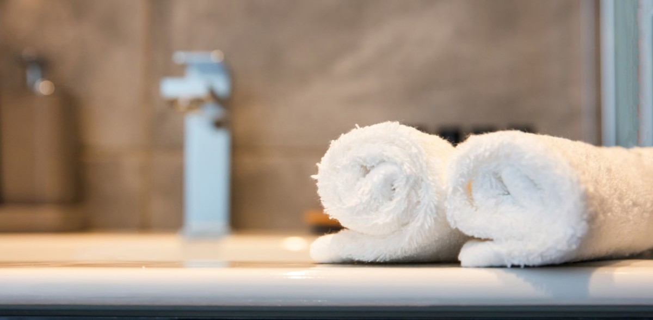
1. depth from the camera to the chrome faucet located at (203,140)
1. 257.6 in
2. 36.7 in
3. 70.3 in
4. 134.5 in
2
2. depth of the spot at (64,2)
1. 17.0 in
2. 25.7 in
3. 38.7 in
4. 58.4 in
3
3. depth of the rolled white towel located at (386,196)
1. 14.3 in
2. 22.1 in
2
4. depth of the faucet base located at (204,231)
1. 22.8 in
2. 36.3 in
2
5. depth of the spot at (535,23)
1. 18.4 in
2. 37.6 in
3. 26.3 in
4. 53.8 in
2
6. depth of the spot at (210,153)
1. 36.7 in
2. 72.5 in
1
